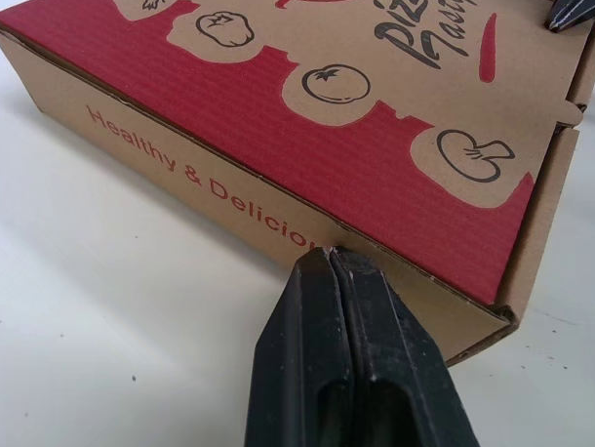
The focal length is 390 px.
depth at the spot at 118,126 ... 4.9 inches
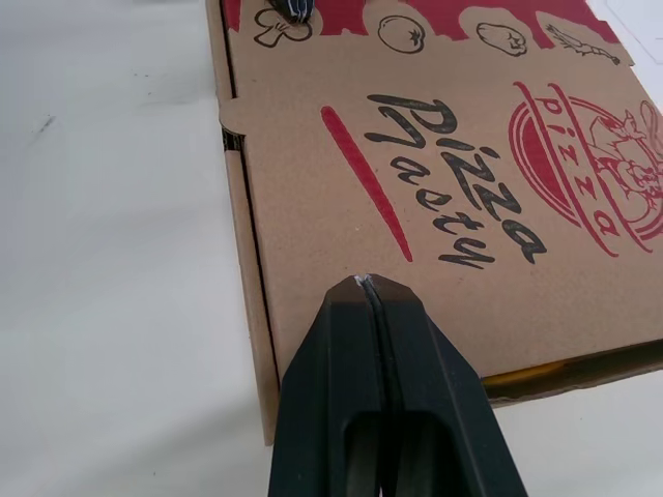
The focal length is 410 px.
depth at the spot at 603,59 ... 7.0 inches
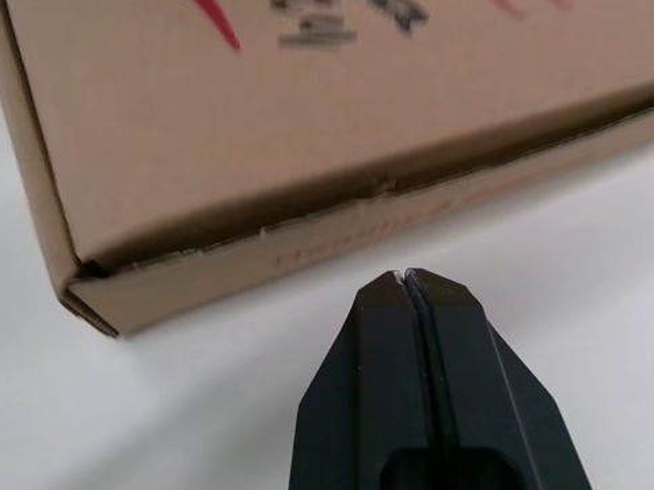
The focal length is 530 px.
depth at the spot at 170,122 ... 4.0 inches
